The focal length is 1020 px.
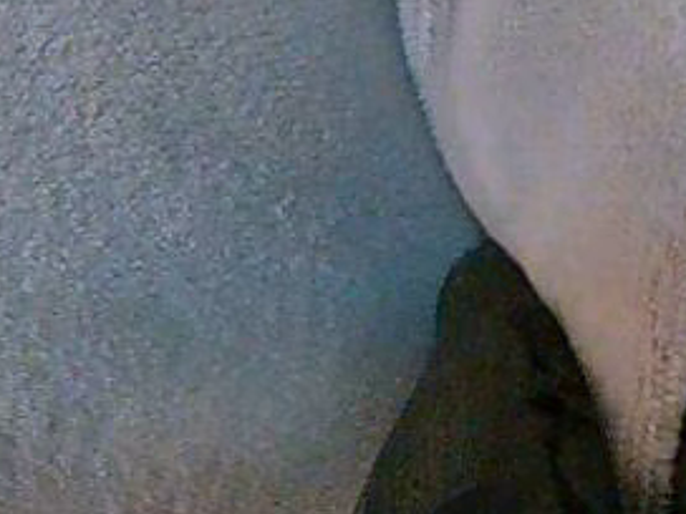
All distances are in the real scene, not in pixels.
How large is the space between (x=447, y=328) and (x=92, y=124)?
0.04 metres

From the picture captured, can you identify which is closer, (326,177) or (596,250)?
(596,250)

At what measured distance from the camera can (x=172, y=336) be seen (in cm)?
8.8

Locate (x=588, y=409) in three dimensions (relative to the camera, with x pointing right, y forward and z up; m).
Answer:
(0.016, 0.067, -0.010)

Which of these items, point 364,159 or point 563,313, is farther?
point 364,159

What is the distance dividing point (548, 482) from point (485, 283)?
0.02 m

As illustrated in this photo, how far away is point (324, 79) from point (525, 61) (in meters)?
0.02

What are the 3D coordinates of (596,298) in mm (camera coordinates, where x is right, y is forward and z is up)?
(18, 70, -3)

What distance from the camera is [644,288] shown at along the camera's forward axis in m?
0.07

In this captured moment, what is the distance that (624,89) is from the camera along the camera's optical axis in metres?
0.07

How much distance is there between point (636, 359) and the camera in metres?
0.07

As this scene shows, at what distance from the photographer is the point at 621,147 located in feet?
0.24

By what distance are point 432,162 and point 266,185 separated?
15 mm

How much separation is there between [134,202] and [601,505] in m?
0.05

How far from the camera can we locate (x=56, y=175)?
0.295 feet

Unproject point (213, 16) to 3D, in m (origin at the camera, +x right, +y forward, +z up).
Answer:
(-0.011, 0.094, 0.022)

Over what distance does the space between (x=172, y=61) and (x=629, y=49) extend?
4.1 centimetres

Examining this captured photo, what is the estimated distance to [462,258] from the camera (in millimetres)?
85

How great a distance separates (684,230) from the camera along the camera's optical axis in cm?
6.9

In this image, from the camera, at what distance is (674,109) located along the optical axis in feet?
0.23
